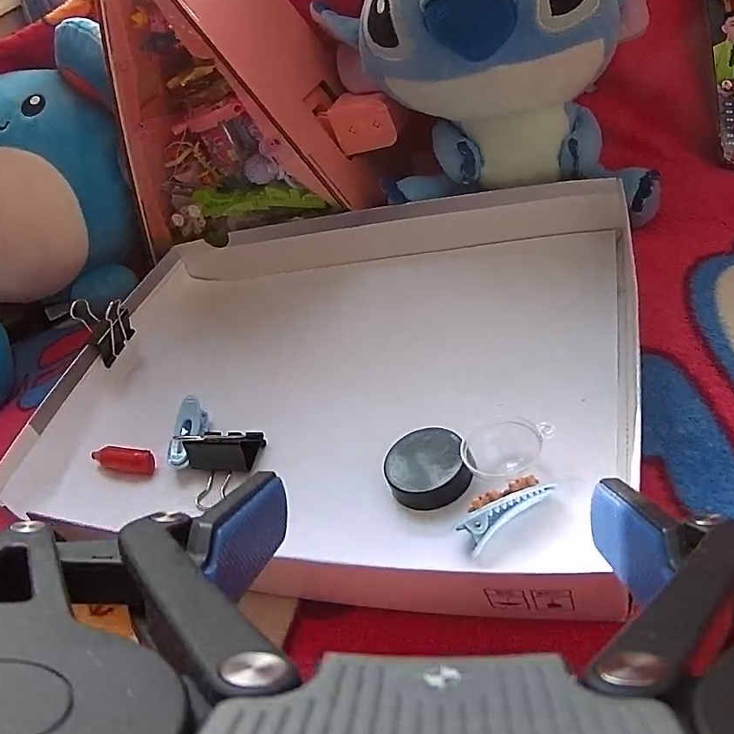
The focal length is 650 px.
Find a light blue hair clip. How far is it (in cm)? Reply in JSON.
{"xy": [186, 423], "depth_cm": 29.1}
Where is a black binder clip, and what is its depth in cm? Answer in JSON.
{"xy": [224, 453], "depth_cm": 26.9}
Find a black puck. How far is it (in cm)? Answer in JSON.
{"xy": [425, 466], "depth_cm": 24.0}
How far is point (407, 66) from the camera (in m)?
0.32
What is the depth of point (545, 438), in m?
0.25
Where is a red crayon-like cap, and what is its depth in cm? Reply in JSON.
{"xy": [126, 459], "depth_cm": 28.6}
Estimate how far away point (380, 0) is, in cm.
31.3
